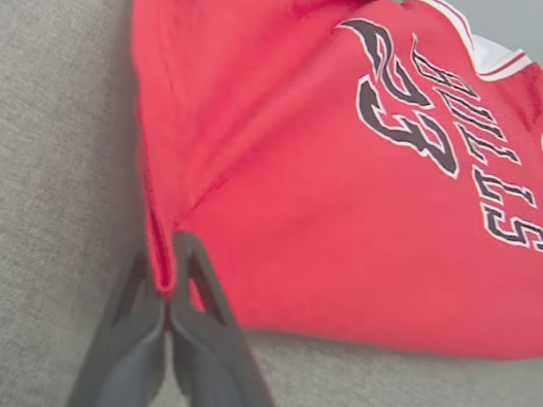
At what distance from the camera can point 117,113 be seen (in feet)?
0.533

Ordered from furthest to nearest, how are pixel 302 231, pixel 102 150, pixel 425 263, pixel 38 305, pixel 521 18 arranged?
pixel 521 18, pixel 425 263, pixel 302 231, pixel 102 150, pixel 38 305

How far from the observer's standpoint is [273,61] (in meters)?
0.213

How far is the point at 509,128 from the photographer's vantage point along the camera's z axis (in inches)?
13.98

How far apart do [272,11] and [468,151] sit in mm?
134

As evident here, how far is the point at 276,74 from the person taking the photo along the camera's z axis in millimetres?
210

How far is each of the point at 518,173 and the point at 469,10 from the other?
16.85 inches

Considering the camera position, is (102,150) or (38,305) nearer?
(38,305)

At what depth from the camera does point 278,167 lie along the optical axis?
0.595 feet

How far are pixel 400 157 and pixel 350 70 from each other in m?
0.045

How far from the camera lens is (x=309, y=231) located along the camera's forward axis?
176mm

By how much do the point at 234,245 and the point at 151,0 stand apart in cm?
9.7

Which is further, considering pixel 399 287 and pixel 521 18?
pixel 521 18

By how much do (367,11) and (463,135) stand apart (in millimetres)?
84

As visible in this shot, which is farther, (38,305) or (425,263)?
(425,263)

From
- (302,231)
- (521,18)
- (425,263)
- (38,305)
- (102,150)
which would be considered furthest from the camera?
(521,18)

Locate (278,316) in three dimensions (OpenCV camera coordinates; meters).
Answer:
(0.001, 0.033, 0.155)

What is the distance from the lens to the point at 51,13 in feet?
0.540

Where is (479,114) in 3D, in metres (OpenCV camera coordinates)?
(0.122, -0.053, 0.330)

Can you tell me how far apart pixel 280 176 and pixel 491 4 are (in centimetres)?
59.7

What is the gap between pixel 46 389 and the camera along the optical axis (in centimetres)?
11.7

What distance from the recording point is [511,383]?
9.19 inches

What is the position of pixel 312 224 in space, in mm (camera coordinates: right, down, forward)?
(13, 7, 179)
